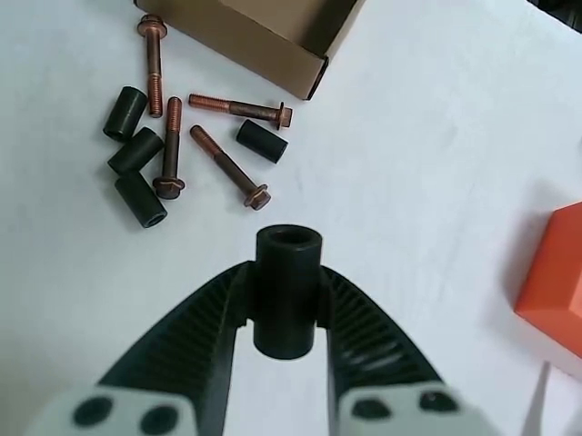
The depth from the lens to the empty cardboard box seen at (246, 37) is 28.9 cm.
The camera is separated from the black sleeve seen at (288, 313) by 13.3 cm.
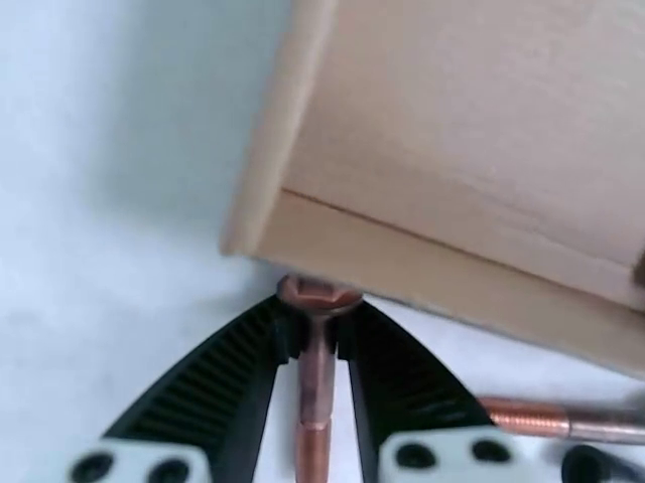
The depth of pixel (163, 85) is 11.8 cm.
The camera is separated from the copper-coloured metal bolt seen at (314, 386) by 13.0 cm.
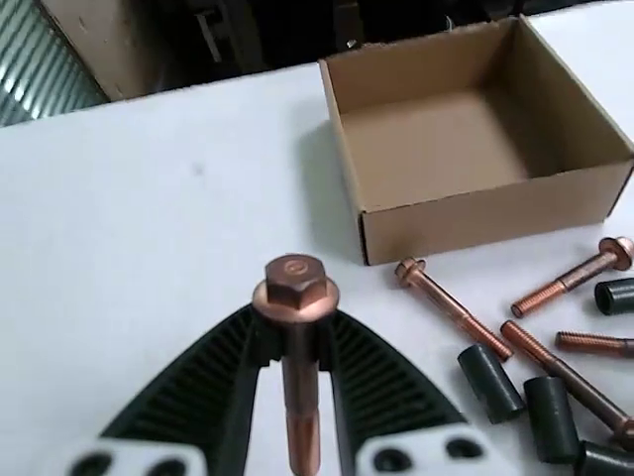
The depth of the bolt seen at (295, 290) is 11.7 cm.
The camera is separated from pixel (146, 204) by 35.3 cm.
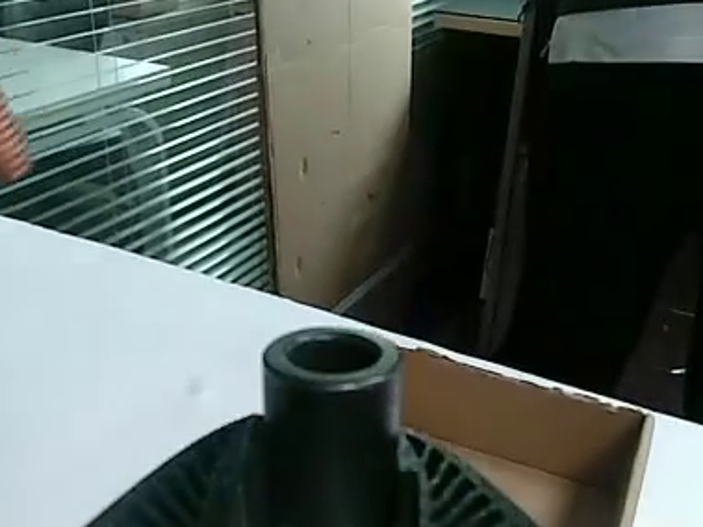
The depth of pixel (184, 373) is 50.2 cm.
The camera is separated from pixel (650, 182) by 90.8 cm.
